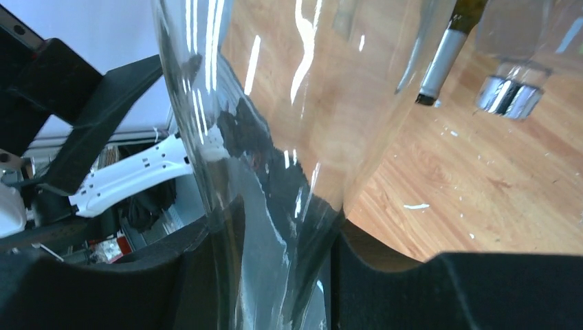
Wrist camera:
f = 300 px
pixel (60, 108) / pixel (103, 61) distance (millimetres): 509
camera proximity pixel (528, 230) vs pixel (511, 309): pixel (511, 309)
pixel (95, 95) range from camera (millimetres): 225
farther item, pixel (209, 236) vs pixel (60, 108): pixel (60, 108)
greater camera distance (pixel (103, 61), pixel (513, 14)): pixel (103, 61)
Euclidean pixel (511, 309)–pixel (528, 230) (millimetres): 377
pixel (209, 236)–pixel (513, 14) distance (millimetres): 224
